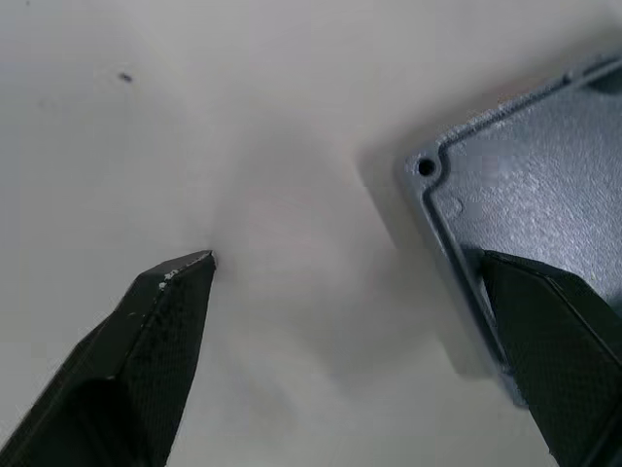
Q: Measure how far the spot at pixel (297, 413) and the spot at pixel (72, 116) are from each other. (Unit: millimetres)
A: 100
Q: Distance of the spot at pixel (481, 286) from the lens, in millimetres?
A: 99
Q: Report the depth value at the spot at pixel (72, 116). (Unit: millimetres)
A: 96
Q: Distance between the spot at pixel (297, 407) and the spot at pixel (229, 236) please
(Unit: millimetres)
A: 52
